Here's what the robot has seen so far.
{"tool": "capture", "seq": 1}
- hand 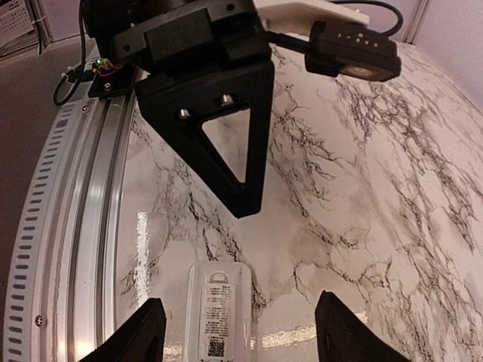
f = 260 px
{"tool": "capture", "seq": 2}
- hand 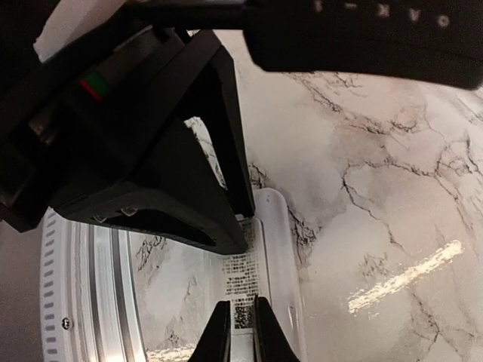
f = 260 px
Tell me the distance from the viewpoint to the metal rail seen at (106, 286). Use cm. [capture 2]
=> 16.7 cm.
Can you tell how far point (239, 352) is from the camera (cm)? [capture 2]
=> 9.9 cm.
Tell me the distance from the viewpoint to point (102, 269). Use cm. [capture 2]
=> 17.6 cm.
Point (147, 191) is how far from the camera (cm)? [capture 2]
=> 5.6 cm.
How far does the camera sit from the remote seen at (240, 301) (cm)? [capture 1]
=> 17.4 cm.
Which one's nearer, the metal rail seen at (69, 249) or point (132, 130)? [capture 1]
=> The metal rail seen at (69, 249).
